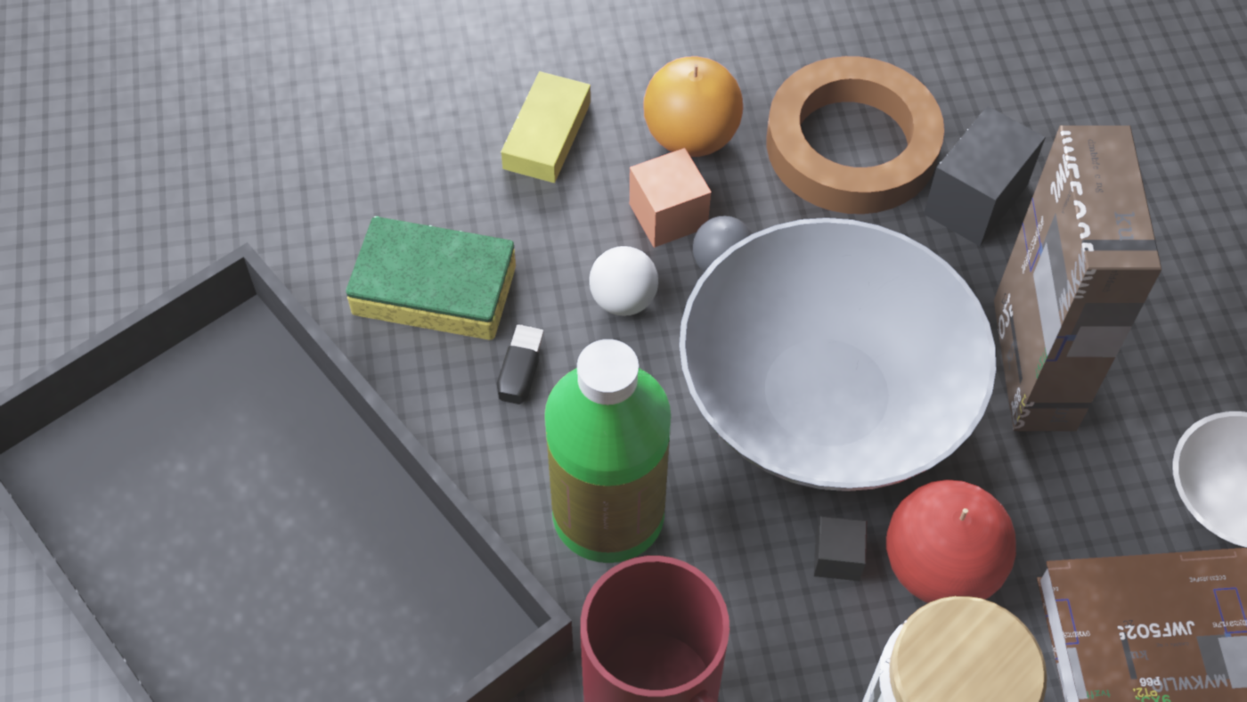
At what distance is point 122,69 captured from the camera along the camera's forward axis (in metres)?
1.09

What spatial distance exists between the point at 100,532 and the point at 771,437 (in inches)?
15.58

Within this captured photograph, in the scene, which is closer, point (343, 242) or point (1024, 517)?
point (1024, 517)

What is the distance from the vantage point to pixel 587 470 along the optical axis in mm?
807

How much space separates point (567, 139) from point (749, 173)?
12.3 centimetres

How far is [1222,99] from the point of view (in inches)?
42.75

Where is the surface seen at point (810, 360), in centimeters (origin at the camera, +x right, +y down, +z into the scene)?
(11.6, 0.6, 97.0)

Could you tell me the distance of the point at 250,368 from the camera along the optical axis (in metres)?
0.96

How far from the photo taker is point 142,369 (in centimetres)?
96.5

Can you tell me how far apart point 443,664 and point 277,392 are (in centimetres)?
20.5

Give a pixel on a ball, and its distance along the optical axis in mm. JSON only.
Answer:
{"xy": [623, 281], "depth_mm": 957}

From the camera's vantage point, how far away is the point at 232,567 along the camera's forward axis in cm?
89.6

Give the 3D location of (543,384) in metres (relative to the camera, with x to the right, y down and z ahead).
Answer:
(-0.049, 0.020, 0.964)

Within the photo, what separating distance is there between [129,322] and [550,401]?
28.2 cm

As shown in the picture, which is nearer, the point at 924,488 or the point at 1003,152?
the point at 924,488

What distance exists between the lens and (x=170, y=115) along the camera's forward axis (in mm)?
1073

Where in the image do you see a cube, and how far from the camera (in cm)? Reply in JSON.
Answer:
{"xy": [669, 197], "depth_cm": 99.1}

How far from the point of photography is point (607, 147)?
1.06m

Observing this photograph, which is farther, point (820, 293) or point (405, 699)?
point (820, 293)
